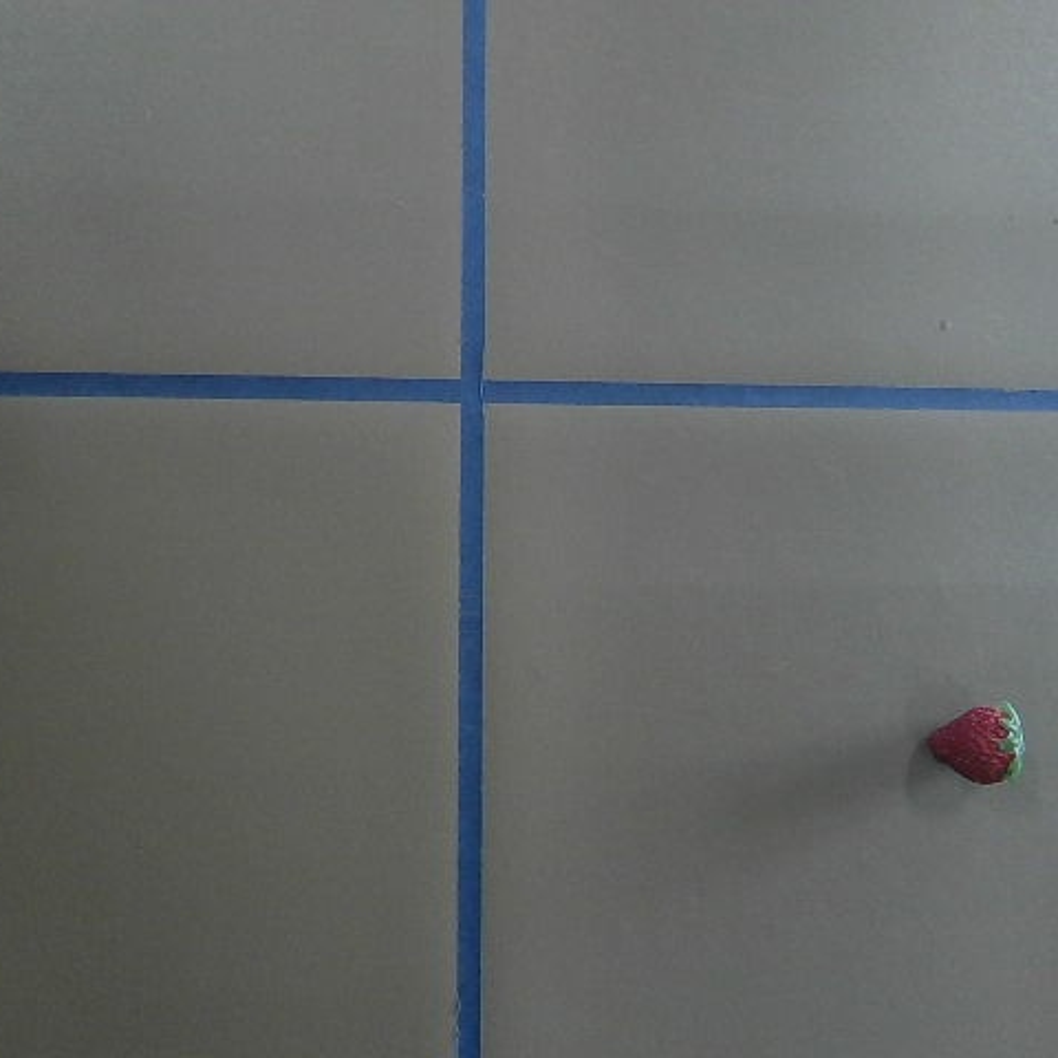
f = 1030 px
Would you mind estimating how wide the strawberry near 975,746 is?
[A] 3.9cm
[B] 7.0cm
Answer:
A
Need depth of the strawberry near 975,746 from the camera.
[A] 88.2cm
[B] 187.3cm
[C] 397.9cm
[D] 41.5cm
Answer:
D
